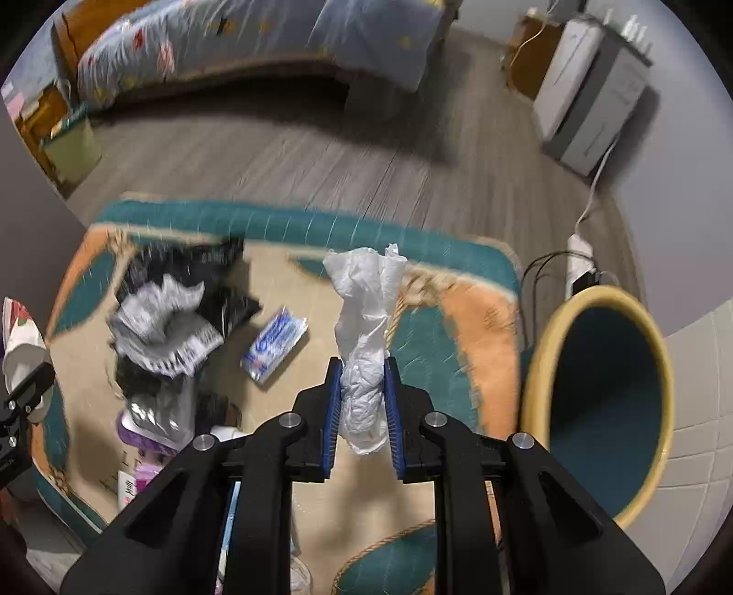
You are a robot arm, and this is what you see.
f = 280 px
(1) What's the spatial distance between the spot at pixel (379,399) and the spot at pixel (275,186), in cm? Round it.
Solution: roughly 60cm
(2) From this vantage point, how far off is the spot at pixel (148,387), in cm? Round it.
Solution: roughly 14cm
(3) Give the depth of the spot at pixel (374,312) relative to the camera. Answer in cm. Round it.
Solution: roughly 11cm
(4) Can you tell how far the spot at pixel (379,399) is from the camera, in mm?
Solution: roughly 108mm
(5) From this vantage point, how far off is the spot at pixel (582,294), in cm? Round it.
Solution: roughly 20cm
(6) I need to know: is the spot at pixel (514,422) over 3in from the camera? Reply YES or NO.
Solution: YES
